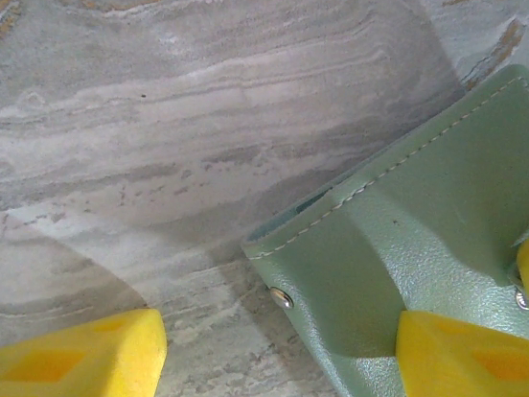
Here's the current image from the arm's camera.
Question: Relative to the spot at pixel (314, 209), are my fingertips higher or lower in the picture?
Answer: The fingertips are lower in the picture.

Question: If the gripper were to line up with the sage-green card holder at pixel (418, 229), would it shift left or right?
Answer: From what I can see, right.

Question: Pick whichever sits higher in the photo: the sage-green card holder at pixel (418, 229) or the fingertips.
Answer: In the photo, the sage-green card holder at pixel (418, 229) appears higher than the fingertips.

